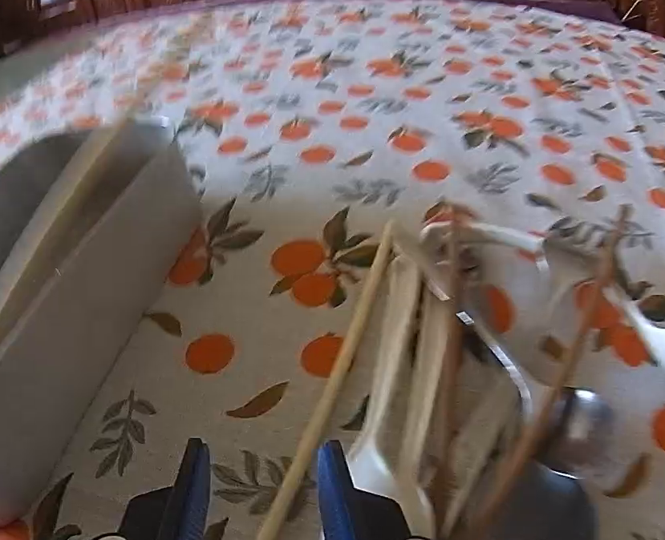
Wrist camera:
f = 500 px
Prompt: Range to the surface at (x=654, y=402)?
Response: Relative to the camera, the surface at (x=654, y=402) sits at a depth of 0.160 m.

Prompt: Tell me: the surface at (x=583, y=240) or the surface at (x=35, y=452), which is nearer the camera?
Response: Measured from the camera, the closer of the surface at (x=583, y=240) and the surface at (x=35, y=452) is the surface at (x=35, y=452).

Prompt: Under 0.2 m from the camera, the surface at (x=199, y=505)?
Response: yes

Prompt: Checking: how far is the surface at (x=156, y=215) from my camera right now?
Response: From the lens, the surface at (x=156, y=215) is about 0.218 m away.

